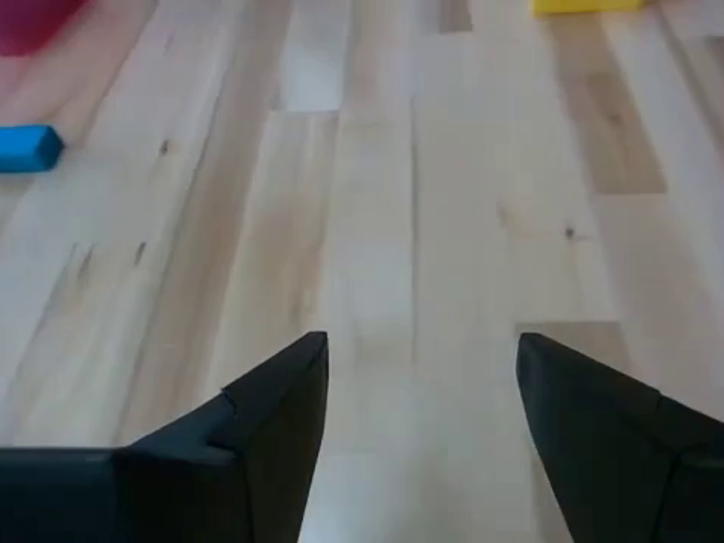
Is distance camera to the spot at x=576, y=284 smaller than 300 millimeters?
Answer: yes
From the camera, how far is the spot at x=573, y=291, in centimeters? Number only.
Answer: 21.6
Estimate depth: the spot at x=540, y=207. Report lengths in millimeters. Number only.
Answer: 245
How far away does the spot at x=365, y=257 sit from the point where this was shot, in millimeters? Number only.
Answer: 237
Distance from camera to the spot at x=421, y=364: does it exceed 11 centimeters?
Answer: yes
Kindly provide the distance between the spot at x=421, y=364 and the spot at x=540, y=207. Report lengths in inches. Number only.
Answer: 4.2
